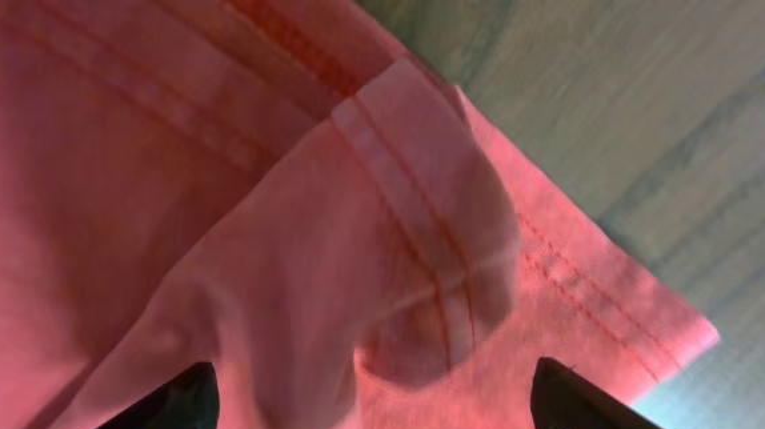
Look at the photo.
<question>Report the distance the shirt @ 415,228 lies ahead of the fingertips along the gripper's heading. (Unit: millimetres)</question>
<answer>14 millimetres</answer>
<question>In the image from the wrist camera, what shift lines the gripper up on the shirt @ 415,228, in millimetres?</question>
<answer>9 millimetres right and 34 millimetres up</answer>
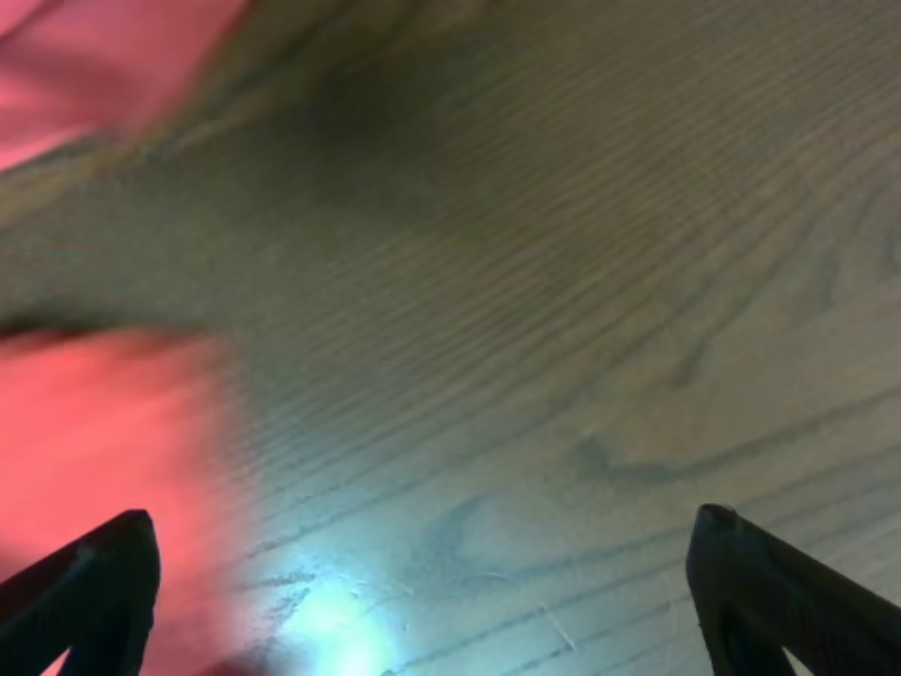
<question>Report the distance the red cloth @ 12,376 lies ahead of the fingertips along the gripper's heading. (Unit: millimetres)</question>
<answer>135 millimetres</answer>
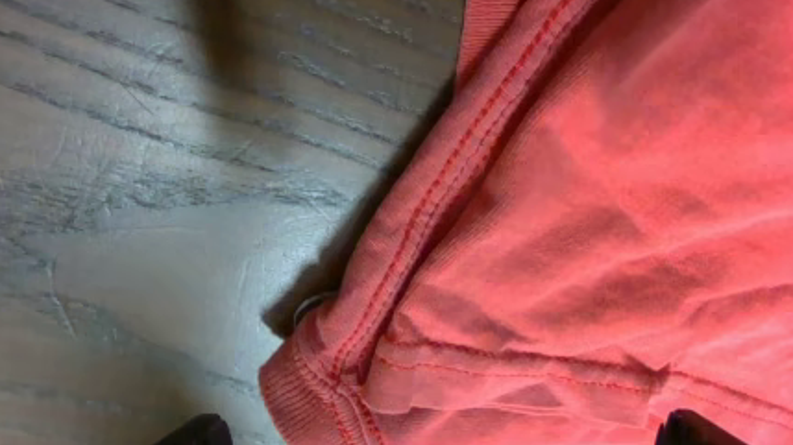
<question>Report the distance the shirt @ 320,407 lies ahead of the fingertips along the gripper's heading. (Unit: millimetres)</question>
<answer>42 millimetres</answer>
